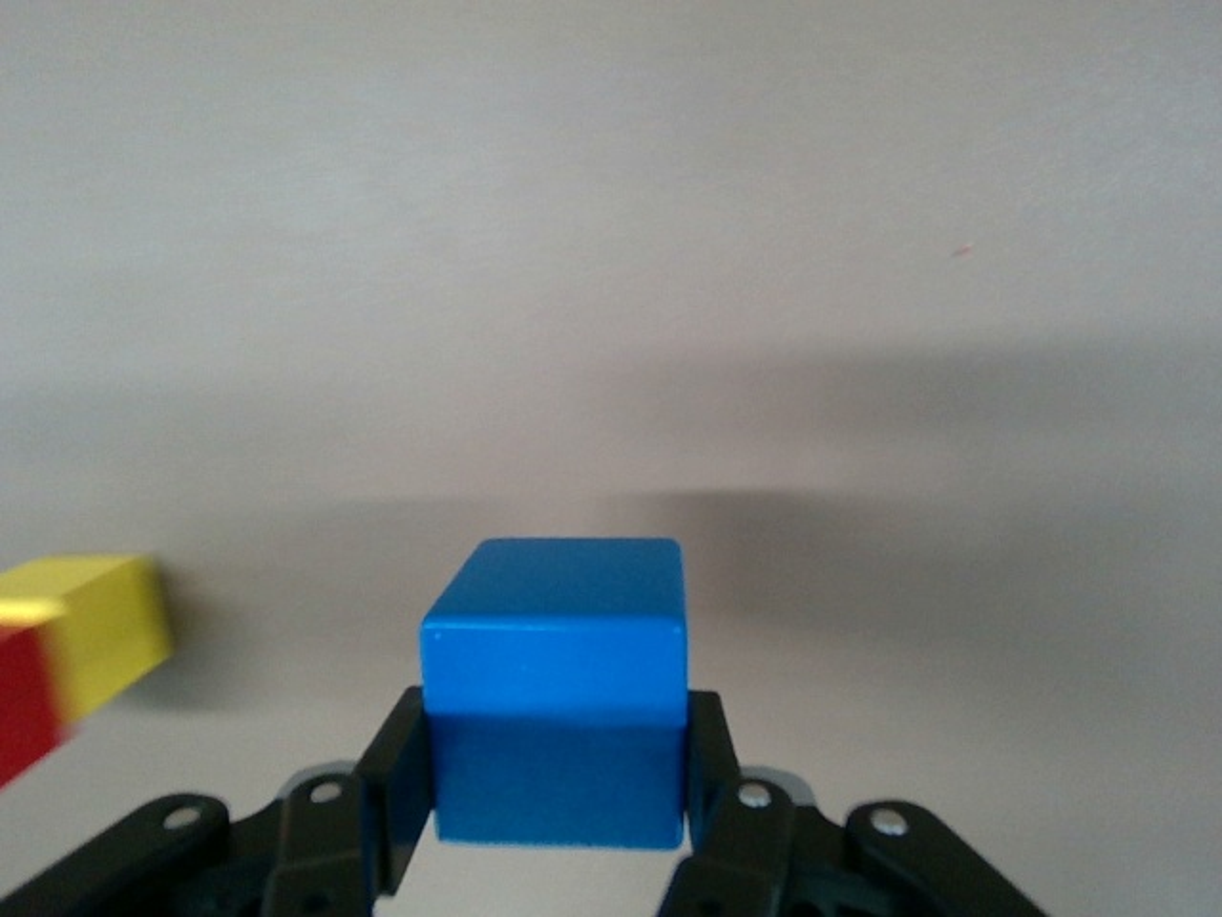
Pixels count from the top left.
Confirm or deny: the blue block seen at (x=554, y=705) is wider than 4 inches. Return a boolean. False
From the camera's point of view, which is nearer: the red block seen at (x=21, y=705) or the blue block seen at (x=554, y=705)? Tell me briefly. Should be the blue block.
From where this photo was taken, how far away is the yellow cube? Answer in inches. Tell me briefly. 11.3 inches, roughly.
